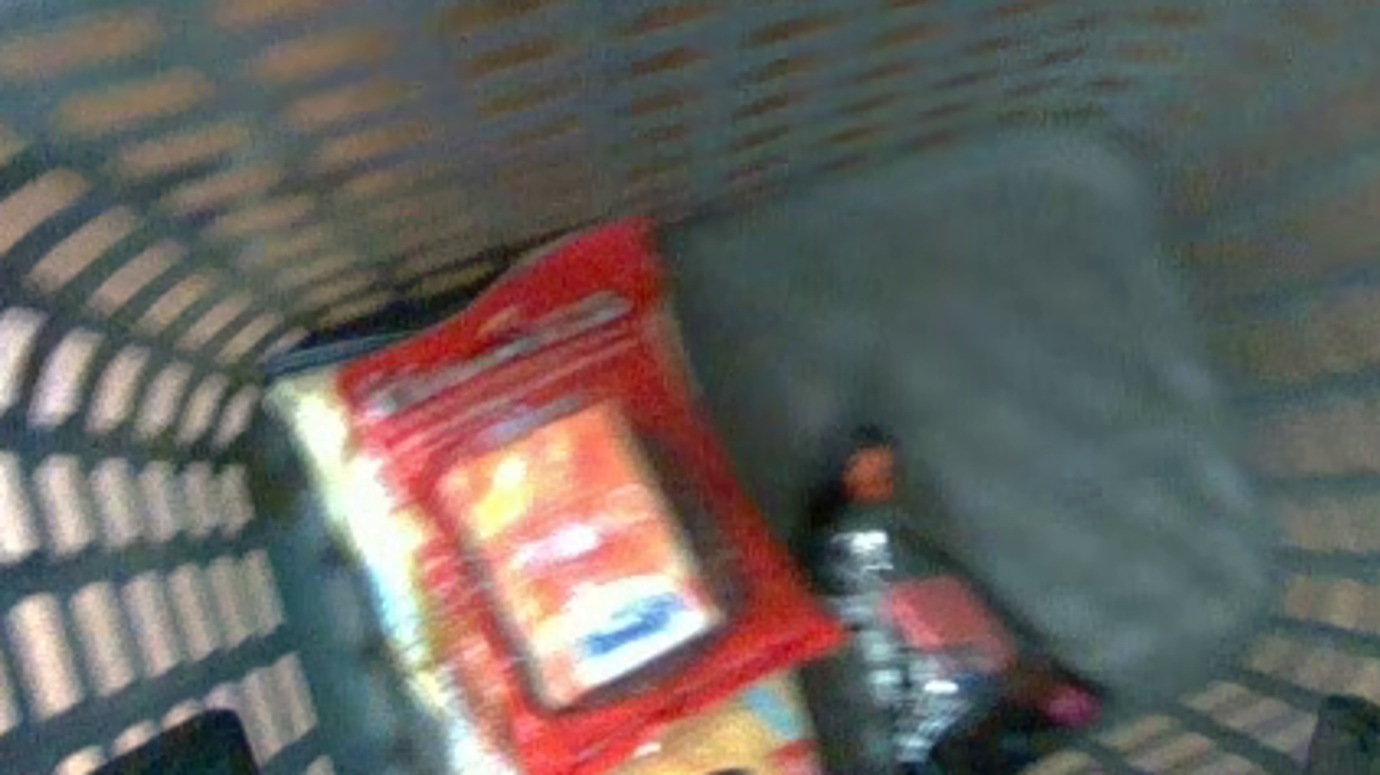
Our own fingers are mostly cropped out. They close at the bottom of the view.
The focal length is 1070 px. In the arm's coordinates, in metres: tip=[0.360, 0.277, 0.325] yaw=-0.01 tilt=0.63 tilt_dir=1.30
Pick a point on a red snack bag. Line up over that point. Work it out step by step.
Red snack bag: pixel (626, 603)
Spot straight below the gripper: (645, 612)
Error right in the picture ≈ -0.007 m
Error up in the picture ≈ 0.003 m
Picture right, in the arm's axes = (cos(yaw), sin(yaw)) = (cos(-0.01), sin(-0.01)) = (1.000, -0.010)
Picture up, in the arm's axes = (-sin(yaw), cos(yaw)) = (0.010, 1.000)
Move = error right · picture right + error up · picture up = -0.007 · (1.000, -0.010) + 0.003 · (0.010, 1.000) = (-0.007, 0.003) m
Target = tip + move = (0.360, 0.277) + (-0.007, 0.003) = (0.353, 0.280) m
Length of the move = √((-0.007)² + 0.003²) = 0.008 m
Lined up before the move (within 0.02 m)? 0.008 < 0.02, so yes
